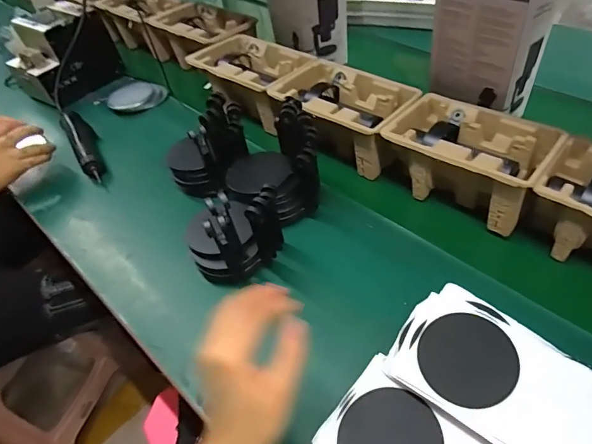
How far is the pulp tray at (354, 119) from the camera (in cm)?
70.9
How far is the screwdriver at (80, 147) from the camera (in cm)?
74.9
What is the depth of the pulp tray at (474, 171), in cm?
61.2
